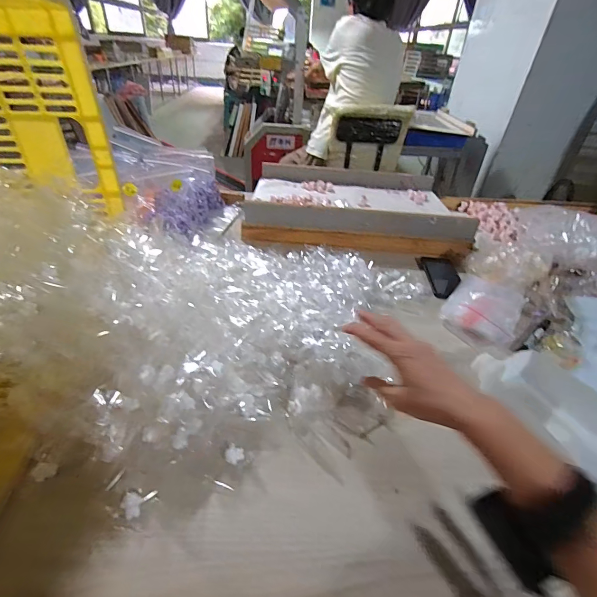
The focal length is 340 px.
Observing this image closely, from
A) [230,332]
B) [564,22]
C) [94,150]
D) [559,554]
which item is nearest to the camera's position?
[559,554]

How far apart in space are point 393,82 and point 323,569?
1546mm

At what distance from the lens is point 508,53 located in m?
1.52

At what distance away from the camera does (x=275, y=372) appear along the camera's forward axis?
1.650ft

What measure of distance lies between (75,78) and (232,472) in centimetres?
65.9

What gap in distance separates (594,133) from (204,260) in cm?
187.3

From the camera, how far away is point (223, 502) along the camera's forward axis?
0.38 m

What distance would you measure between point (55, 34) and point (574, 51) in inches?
70.82

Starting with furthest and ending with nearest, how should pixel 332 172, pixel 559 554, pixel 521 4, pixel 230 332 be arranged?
pixel 521 4, pixel 332 172, pixel 230 332, pixel 559 554

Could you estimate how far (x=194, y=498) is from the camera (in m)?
0.38

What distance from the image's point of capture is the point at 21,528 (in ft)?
1.11

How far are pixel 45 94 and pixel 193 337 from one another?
1.669 feet

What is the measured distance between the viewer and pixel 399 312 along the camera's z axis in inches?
26.51

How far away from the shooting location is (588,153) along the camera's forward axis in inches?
61.84

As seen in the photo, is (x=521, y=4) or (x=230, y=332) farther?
(x=521, y=4)

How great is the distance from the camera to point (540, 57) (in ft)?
4.56

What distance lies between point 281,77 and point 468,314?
5.647 feet

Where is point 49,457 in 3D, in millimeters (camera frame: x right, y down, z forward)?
(-279, 179, 382)

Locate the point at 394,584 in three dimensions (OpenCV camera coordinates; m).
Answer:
(0.093, 0.278, 0.331)

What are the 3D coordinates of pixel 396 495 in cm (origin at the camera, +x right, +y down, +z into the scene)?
(11.0, 22.2, 38.4)

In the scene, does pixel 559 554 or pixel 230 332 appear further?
pixel 230 332

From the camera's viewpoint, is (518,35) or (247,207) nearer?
(247,207)

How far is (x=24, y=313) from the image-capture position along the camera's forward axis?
480 mm
